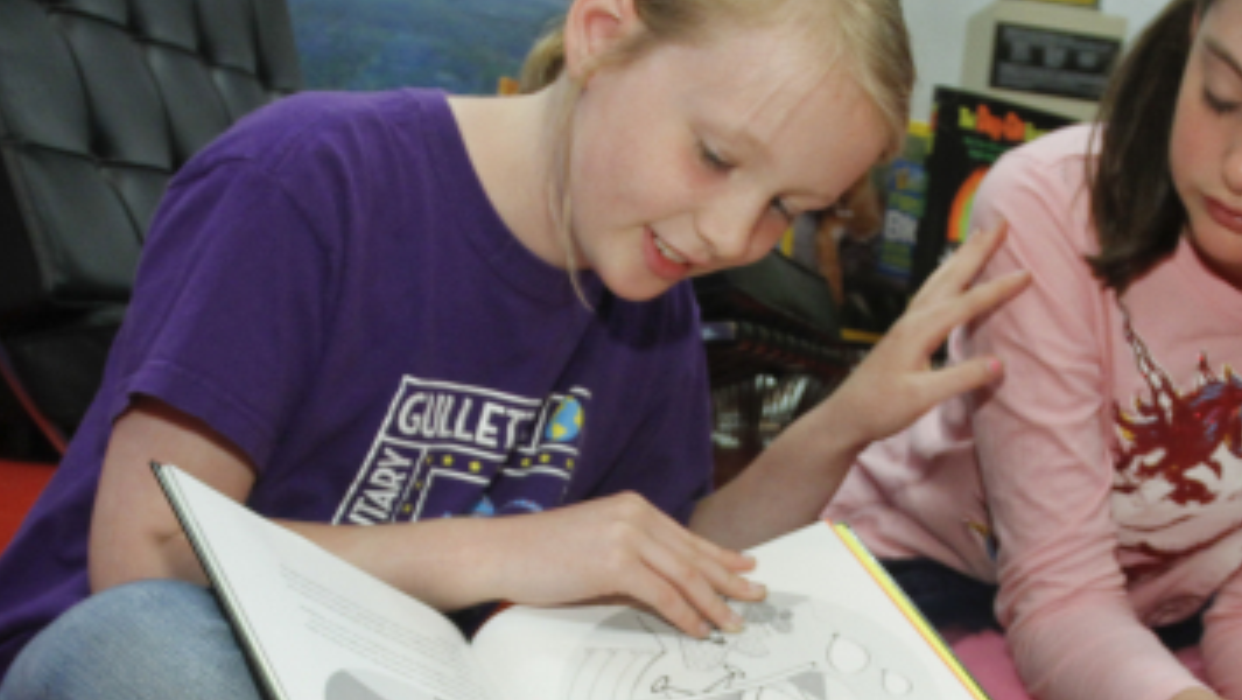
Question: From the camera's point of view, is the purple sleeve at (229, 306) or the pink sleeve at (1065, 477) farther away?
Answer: the pink sleeve

